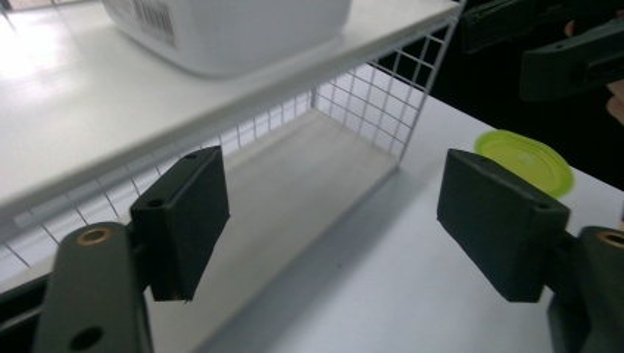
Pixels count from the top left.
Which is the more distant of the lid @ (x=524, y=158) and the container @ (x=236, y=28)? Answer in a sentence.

Of the lid @ (x=524, y=158) and the container @ (x=236, y=28), the one farther from the camera is the lid.

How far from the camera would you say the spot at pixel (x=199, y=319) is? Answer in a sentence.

In this image, the depth of the spot at pixel (x=199, y=319) is roughly 0.251 m.

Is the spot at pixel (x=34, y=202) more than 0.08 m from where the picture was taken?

Yes

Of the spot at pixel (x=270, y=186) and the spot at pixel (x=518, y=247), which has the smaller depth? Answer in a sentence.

In this photo, of the spot at pixel (x=270, y=186) and the spot at pixel (x=518, y=247), the one closer to the camera is the spot at pixel (x=518, y=247).

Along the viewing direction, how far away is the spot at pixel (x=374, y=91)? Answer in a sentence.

From where the picture was taken, the spot at pixel (x=374, y=91) is about 0.541 m away.

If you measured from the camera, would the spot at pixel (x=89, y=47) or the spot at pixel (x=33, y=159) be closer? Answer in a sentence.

Of the spot at pixel (x=89, y=47) and the spot at pixel (x=33, y=159), the lower depth value goes to the spot at pixel (x=33, y=159).

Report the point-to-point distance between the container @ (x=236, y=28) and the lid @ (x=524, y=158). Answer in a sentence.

The container @ (x=236, y=28) and the lid @ (x=524, y=158) sit about 0.357 m from each other.

